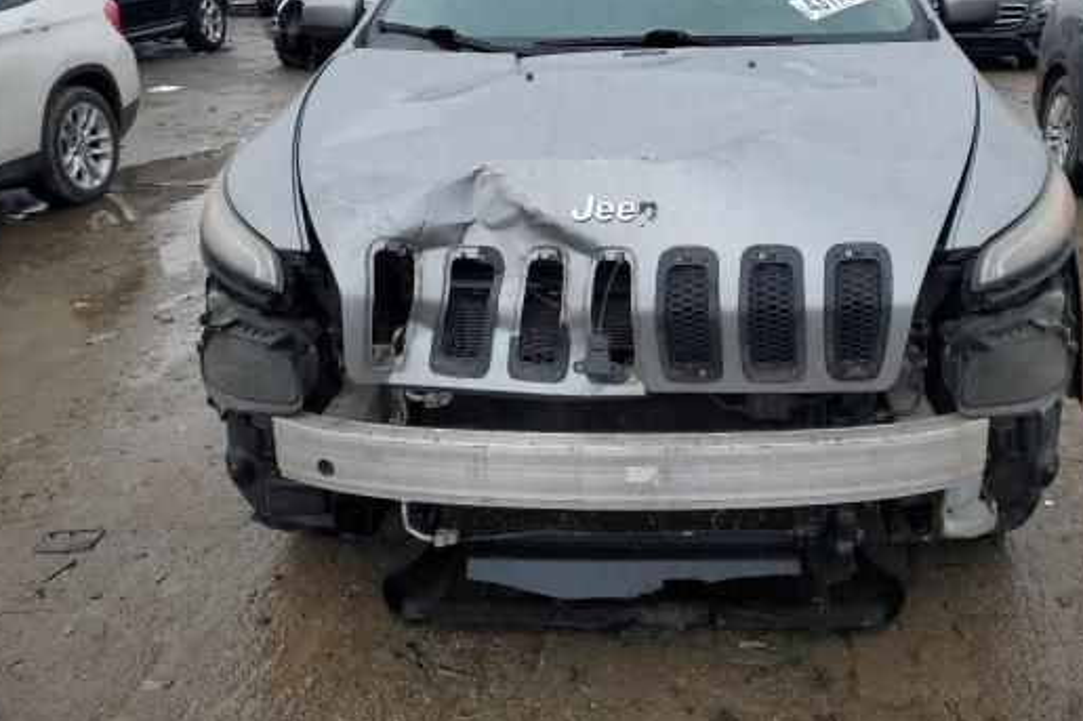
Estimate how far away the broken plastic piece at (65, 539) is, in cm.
325.6
